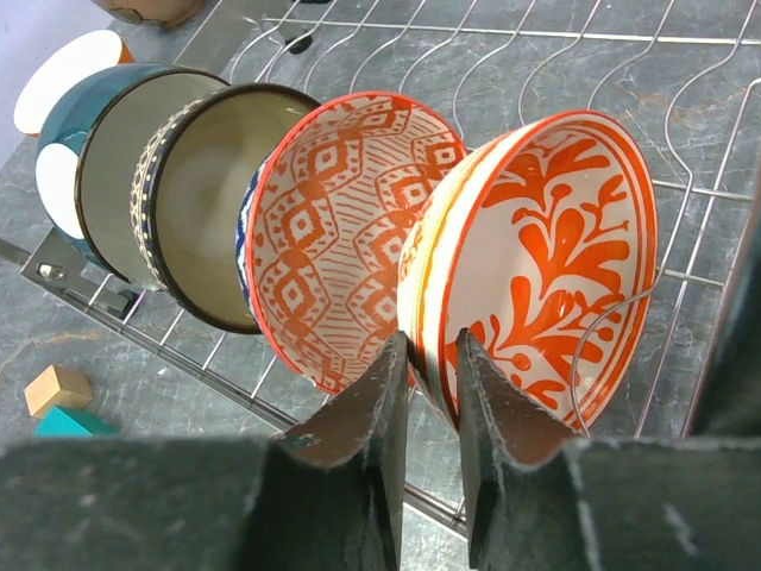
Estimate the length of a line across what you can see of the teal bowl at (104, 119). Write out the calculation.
Actual size ≈ 9.2 cm
Edge pixels: (85, 256), (148, 64)
Size in pixels = √((148 - 85)² + (256 - 64)²) = 202 px
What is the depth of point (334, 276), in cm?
23.5
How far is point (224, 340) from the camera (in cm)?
32.9
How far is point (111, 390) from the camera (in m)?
0.345
